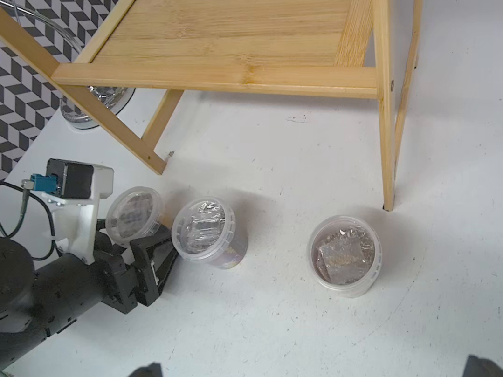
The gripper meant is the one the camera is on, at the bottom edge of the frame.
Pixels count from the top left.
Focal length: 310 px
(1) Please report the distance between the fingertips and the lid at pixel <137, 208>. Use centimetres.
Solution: Around 32.4cm
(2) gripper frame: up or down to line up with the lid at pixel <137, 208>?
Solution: Down
